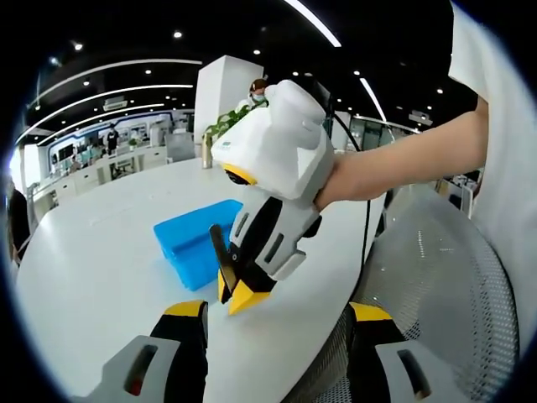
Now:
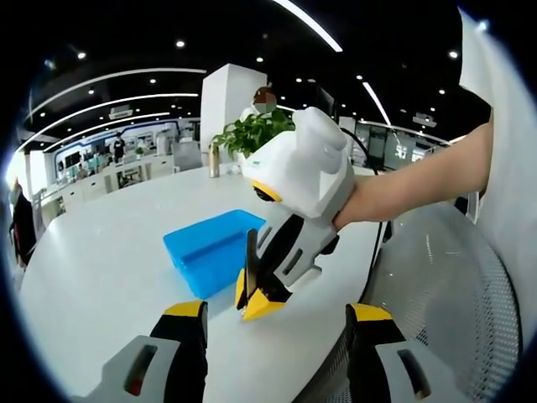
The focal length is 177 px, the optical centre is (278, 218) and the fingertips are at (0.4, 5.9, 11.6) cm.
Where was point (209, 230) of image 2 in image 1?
[200, 220]
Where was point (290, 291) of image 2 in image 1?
[274, 280]
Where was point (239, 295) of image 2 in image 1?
[222, 289]
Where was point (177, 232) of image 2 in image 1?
[167, 222]
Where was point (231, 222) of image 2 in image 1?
[223, 211]
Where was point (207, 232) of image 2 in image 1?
[198, 222]
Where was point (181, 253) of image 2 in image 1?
[172, 243]
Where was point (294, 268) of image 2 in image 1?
[276, 254]
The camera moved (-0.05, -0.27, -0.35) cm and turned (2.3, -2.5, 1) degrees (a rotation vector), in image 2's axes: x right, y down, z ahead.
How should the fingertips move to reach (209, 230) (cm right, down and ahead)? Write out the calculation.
Match in image 1: (200, 220)
Lens distortion: small
Without the rotation = (200, 220) rotated by (-2.3, 2.5, -1) degrees = (209, 228)
Shift in y = 228 - 230 = -2 px, too small to triangulate
Depth: about 30.9 cm
Right of the camera: about -12.8 cm
Down from the camera: about 2.3 cm
From the fingertips = (right, down, depth) - fingertips = (-12.8, 2.3, 30.9) - (0.4, 5.9, 11.6) = (-13.2, -3.6, 19.3) cm
Would the fingertips close on that exact spot? no
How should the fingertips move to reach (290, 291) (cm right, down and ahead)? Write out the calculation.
Match in image 1: (274, 280)
Lens distortion: small
Without the rotation = (274, 280) rotated by (-2.3, 2.5, -1) degrees = (283, 288)
Shift in x = 283 - 290 = -7 px, too small to triangulate
Depth: about 15.1 cm
Right of the camera: about 1.1 cm
Down from the camera: about 6.7 cm
From the fingertips = (right, down, depth) - fingertips = (1.1, 6.7, 15.1) - (0.4, 5.9, 11.6) = (0.7, 0.8, 3.5) cm
Would the fingertips close on that exact spot? no
